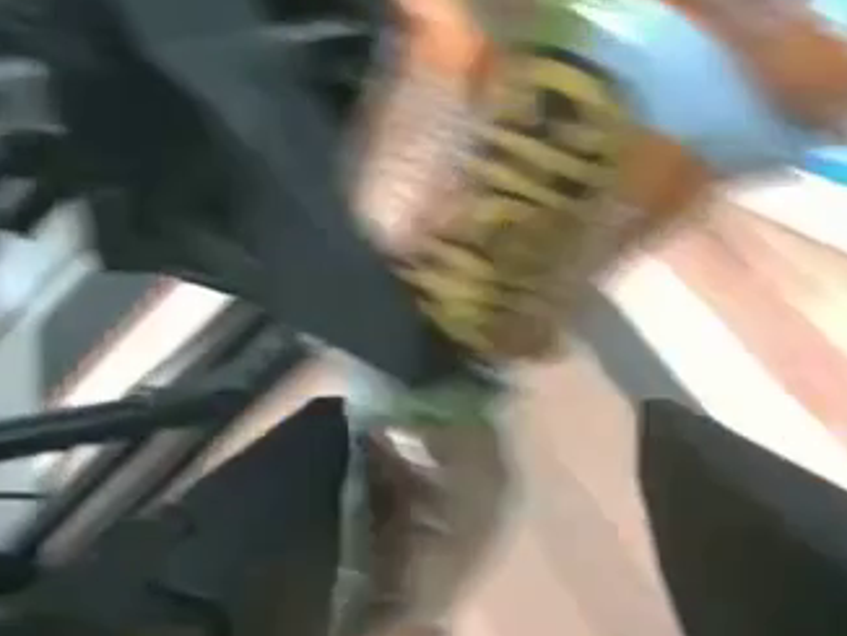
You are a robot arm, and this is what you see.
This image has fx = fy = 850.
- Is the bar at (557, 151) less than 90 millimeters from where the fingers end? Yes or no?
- yes
